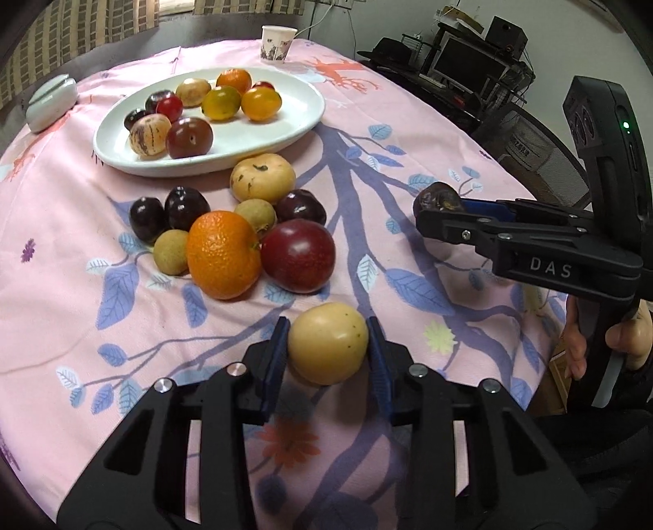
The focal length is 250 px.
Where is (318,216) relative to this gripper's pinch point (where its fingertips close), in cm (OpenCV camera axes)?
(-0.4, -6.2, 2.7)

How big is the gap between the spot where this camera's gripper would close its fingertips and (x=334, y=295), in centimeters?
2.3

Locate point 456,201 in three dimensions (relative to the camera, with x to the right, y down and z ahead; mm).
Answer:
(95, -42, 162)

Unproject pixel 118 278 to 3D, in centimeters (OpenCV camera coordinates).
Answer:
(-13.2, 1.2, 11.8)

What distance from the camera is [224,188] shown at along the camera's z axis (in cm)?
17.7

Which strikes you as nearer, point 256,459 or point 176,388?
point 176,388

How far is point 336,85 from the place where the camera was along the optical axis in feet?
1.109

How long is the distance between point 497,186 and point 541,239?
245mm

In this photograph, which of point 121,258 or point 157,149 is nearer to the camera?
point 121,258

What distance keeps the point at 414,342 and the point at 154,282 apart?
0.161m

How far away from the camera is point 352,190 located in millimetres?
207

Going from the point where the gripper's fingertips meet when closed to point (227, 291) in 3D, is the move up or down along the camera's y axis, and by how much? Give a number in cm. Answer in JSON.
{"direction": "up", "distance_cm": 1.9}

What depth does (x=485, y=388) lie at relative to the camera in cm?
6.1

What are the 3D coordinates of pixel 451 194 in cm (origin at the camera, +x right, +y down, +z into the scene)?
(9.2, -4.7, 16.3)

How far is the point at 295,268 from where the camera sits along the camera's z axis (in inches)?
4.79

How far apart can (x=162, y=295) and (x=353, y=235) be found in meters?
0.132

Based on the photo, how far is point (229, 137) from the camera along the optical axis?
0.209 meters

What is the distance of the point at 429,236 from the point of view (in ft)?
0.502

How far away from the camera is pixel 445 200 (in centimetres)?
16.0

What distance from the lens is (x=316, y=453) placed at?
0.291 feet

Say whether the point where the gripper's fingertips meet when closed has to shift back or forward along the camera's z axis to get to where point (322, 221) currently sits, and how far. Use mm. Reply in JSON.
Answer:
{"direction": "forward", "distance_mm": 30}

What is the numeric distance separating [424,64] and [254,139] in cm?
160.1

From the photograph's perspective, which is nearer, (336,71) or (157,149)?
(157,149)

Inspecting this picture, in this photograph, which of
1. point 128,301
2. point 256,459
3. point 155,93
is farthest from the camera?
point 155,93

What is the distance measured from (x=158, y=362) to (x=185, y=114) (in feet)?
0.865

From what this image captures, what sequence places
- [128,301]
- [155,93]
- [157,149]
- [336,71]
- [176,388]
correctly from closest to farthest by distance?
[176,388] → [128,301] → [157,149] → [155,93] → [336,71]

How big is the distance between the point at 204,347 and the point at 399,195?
0.196m
